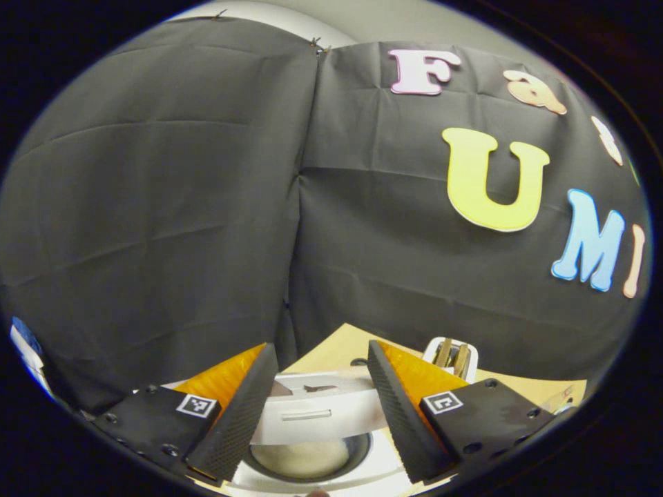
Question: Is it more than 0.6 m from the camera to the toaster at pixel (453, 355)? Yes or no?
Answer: no

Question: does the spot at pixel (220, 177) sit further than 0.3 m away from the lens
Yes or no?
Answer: yes

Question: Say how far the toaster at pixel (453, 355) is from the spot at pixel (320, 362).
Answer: 0.401 m

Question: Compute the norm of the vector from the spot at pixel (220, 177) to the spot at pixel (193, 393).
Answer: 0.708 m

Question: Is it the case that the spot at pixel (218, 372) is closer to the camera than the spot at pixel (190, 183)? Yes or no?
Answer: yes

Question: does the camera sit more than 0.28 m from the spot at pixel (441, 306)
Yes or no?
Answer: yes

